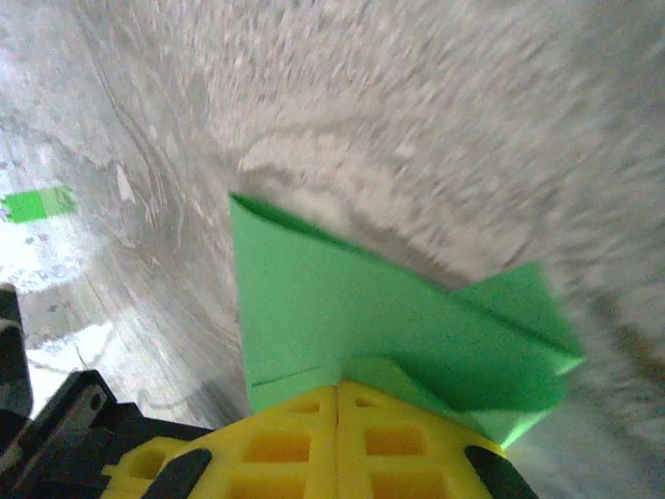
Operator: Work out how far the surface at (428,348) is from the camera's viewpoint. [cm] Say it as you would aloud.
Robot: Seven centimetres.
Operator: Answer this for the image: the surface at (89,99) closer to the camera than the surface at (190,158)?
Robot: No.
Operator: Compare the depth of the surface at (409,291) and the surface at (22,304); which is closer to the camera?
Robot: The surface at (409,291).
Operator: How far does the camera sit from the surface at (382,54) in cm? Say it as you would aloud.
Robot: Six centimetres.
Operator: What's the camera depth reading for the surface at (426,457) in cm? Say it as you would aloud.
Robot: Six centimetres.
